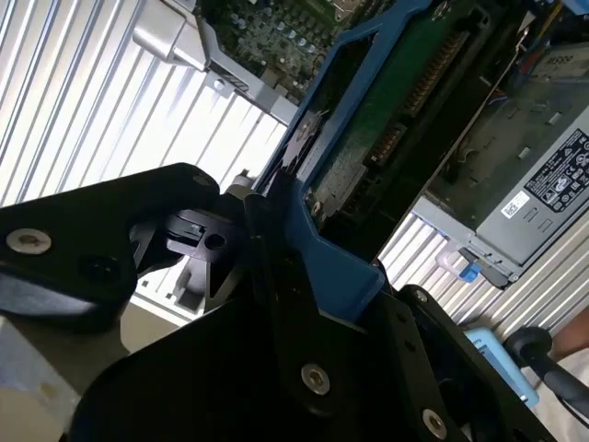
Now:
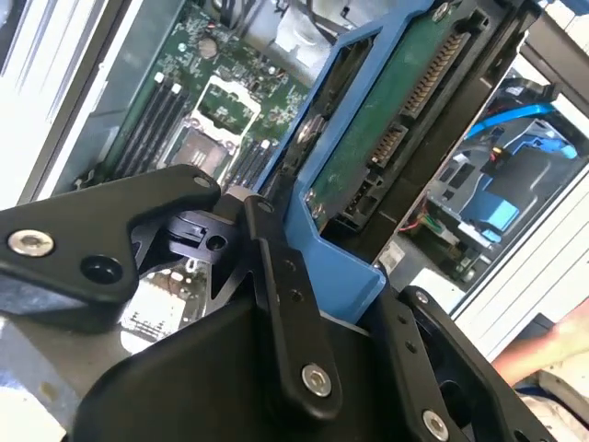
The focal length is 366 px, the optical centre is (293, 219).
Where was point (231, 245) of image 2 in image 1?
moved
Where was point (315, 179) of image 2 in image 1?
moved
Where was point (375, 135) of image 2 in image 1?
moved
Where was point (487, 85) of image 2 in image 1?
moved
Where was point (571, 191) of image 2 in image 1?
out of view
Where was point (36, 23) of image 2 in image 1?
out of view
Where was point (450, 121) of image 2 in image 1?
moved
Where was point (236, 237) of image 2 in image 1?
moved
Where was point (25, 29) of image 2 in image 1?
out of view
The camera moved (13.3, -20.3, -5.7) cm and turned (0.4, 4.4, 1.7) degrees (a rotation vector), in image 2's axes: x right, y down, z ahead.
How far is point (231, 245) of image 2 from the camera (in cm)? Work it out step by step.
In image 1: it moved, so can't triangulate
Depth by eye ≈ 11.2 cm
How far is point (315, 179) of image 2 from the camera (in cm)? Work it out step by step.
In image 1: it moved, so can't triangulate
Depth by eye ≈ 14.1 cm
